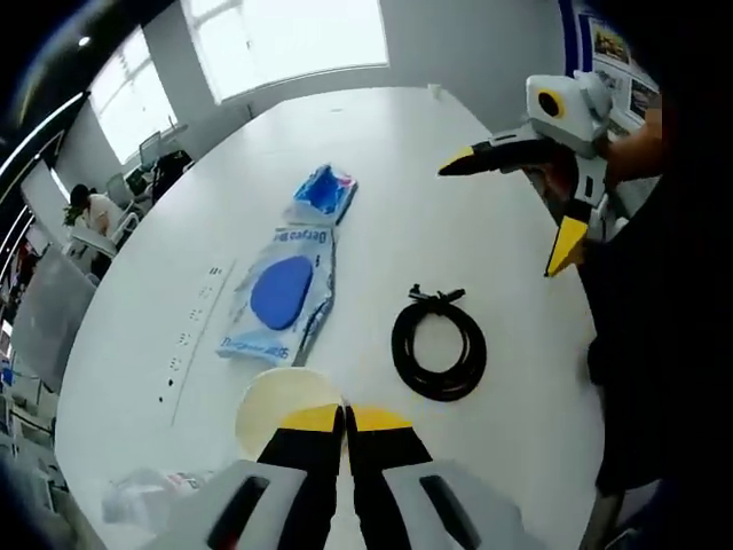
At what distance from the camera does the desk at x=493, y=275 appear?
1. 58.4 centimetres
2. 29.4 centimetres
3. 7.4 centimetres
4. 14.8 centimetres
2
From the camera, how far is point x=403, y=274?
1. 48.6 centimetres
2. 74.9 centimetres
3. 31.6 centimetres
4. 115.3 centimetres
3
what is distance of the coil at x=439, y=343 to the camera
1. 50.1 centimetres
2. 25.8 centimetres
2
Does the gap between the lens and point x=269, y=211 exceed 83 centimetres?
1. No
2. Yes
1
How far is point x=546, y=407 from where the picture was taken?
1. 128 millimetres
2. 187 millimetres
2
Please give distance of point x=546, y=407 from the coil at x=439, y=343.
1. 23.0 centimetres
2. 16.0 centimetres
2
